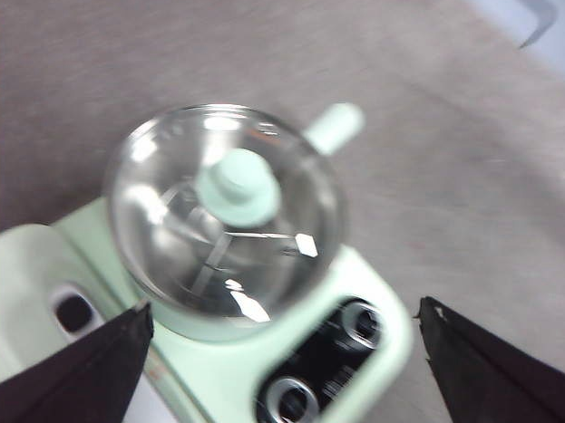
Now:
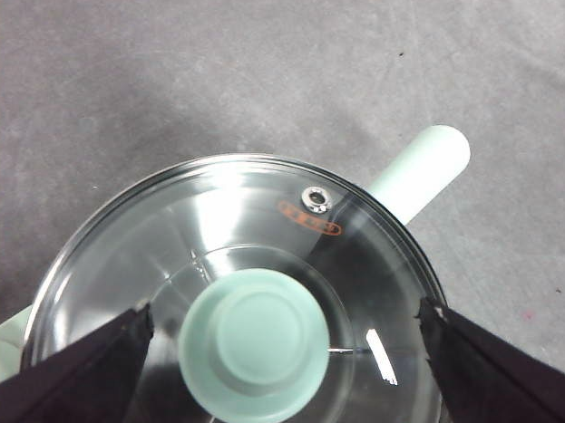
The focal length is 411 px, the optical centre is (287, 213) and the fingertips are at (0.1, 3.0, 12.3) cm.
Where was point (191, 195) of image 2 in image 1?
[194, 125]
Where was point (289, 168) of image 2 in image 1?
[250, 114]
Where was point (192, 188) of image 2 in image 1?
[197, 121]
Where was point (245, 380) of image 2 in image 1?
[238, 191]
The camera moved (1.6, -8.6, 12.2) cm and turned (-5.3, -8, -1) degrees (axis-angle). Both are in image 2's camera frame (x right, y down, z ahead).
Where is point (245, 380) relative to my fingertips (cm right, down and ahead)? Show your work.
Same point in image 1: (238, 191)
Lens distortion: small
With the camera's turn undone = (238, 191) rotated by (5.3, 8, 1) degrees = (296, 152)
Shift in y = 152 - 380 = -228 px
Pixels from centre = 152 - 213 = -61 px
Depth = (focal length * move down - pixels from centre * move ahead) / shift = (411 * (-8.6) - (-61) * 12.2) / (-228) = (-3534.6 - (-744.2)) / (-228) = -2790.4 / (-228) = 12.2 cm
Right of the camera = (x - centre x) * depth / focal length = (245 - 287) * 12.2 / 411 = -1.2 cm
Down from the camera = (y - centre y) * depth / focal length = (380 - 213) * 12.2 / 411 = 5.0 cm
Offset = (right, down, depth) - fingertips = (-1.2, 5.0, 12.2) - (0.1, 3.0, 12.3) = (-1.3, 2.0, -0.1) cm
Between the fingers? no
